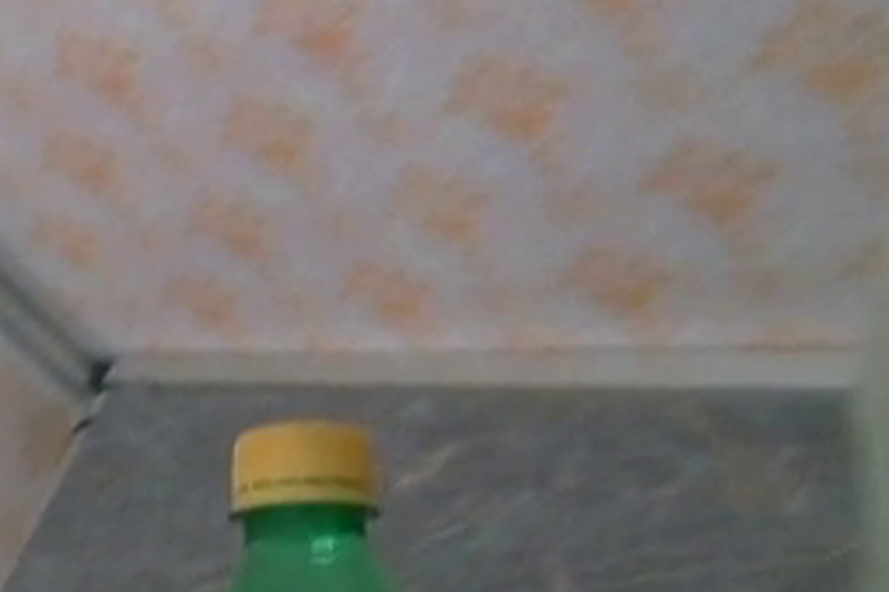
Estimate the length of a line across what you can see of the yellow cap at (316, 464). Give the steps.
True span ≈ 3.0 cm
Opposite edges: (234, 469), (373, 461)
Span in pixels = sqrt((373 - 234)^2 + (469 - 461)^2) = 139 px
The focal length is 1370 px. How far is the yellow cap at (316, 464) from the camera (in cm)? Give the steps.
Depth = focal length * true span / span in pixels = 1370 * 3.0 / 139 = 29.6 cm
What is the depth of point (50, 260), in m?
0.89
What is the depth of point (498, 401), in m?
0.71
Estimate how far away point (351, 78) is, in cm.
63.2
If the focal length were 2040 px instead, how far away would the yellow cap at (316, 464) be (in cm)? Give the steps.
Depth = focal length * true span / span in pixels = 2040 * 3.0 / 139 = 44.0 cm
